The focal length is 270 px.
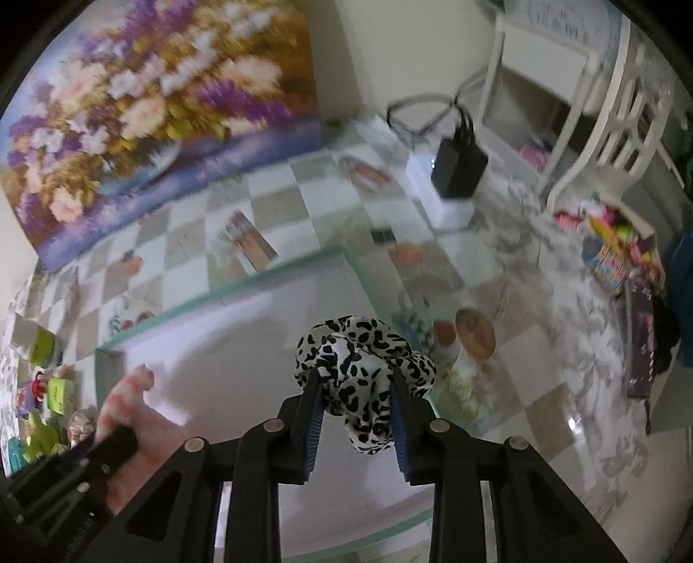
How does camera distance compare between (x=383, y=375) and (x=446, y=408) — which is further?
(x=446, y=408)

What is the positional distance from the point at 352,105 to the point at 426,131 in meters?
0.141

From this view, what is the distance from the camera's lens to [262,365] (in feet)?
0.703

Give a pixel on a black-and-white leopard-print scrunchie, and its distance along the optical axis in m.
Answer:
(360,364), 0.109 m

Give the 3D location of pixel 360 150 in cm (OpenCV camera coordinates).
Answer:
(1.4, -22.9, 34.9)

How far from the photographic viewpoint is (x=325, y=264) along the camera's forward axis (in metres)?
0.246

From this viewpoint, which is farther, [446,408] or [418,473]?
[446,408]

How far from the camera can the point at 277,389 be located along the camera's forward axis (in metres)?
0.206

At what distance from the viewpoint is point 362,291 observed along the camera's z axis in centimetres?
24.4

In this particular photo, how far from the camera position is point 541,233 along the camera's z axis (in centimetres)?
29.3

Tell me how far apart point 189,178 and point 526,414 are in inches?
20.06

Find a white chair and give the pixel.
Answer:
[607,143]

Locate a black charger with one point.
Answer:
(455, 169)

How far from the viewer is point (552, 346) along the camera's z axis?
0.218 m

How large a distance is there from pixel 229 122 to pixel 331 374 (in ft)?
1.176

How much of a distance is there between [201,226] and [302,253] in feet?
0.478

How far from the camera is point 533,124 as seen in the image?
1.544 feet

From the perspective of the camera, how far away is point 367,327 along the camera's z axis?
0.132 meters

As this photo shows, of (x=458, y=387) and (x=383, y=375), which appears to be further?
(x=458, y=387)

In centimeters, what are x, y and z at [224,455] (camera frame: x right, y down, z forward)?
(-3.8, 4.5, 6.4)
